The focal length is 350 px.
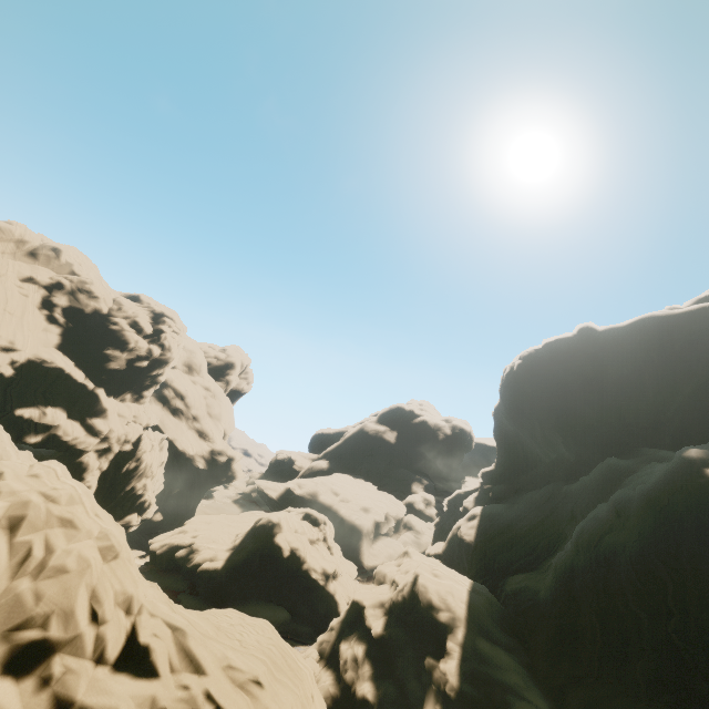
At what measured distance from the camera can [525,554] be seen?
129 feet

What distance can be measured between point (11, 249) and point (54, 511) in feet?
183

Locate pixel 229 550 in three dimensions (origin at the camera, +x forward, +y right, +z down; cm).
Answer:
(4359, -1533, 2404)

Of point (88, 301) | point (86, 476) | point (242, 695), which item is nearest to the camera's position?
point (242, 695)

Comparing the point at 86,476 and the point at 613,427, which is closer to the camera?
the point at 613,427

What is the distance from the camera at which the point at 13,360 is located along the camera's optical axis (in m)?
42.7

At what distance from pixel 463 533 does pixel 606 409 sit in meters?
24.1

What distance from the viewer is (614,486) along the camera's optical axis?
34188 millimetres

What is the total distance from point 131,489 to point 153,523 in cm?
1530

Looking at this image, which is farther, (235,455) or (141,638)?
(235,455)

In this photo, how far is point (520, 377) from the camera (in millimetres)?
53656

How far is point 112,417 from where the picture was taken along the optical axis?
50.5 m

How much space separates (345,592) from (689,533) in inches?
1474

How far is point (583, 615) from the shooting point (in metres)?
27.5

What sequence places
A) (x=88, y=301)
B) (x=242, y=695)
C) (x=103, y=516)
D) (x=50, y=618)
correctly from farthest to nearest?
(x=88, y=301)
(x=103, y=516)
(x=242, y=695)
(x=50, y=618)

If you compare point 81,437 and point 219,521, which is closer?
point 81,437

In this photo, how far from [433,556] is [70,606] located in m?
49.5

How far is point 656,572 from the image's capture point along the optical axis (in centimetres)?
2278

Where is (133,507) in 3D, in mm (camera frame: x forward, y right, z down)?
(53906, -33607, 23331)

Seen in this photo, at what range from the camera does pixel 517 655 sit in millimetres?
29219

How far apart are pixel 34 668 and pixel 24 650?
22.7 inches

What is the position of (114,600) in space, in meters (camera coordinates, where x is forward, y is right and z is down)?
(12.23, -8.27, 8.50)

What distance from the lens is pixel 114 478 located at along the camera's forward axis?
48812 millimetres
